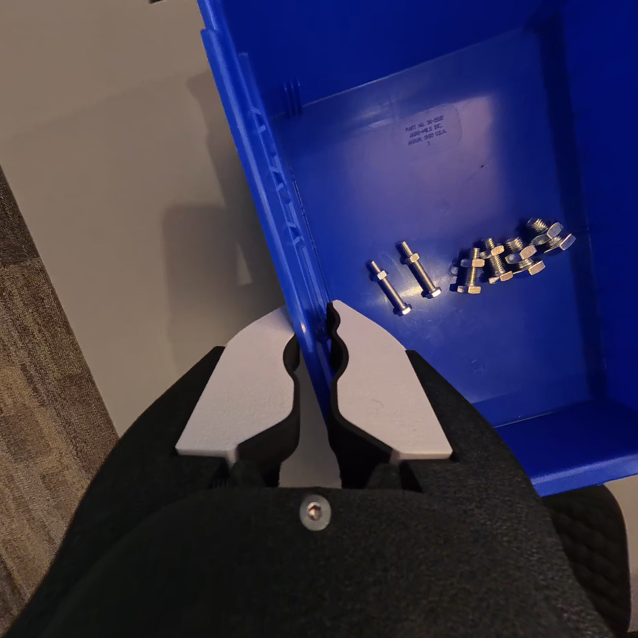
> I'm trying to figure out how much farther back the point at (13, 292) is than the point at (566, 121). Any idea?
approximately 76.5 cm
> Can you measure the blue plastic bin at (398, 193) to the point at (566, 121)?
approximately 11.0 cm
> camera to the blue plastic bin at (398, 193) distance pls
approximately 18.5 cm
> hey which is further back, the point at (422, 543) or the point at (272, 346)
the point at (272, 346)
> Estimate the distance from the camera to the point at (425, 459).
approximately 6.2 cm
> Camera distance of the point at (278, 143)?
approximately 18.0 cm
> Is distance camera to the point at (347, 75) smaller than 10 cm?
no
